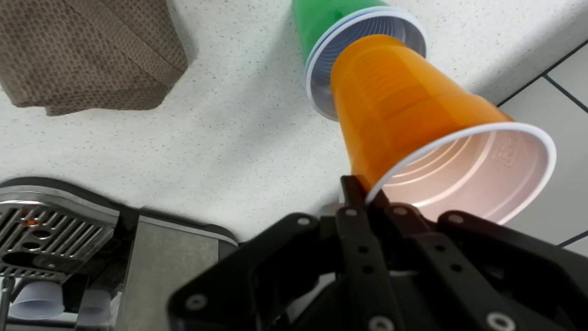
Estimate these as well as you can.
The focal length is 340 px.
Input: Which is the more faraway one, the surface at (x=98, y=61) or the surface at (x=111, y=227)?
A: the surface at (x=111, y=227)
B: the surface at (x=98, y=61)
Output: A
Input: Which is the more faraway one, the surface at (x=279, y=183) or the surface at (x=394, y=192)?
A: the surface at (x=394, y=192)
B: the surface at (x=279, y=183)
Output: B
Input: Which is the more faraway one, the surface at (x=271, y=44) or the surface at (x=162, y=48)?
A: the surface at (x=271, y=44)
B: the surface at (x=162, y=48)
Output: A
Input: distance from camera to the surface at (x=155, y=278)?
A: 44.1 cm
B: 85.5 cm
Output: A
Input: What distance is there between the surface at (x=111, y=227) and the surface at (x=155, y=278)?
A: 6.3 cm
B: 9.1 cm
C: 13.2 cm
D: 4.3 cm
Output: B
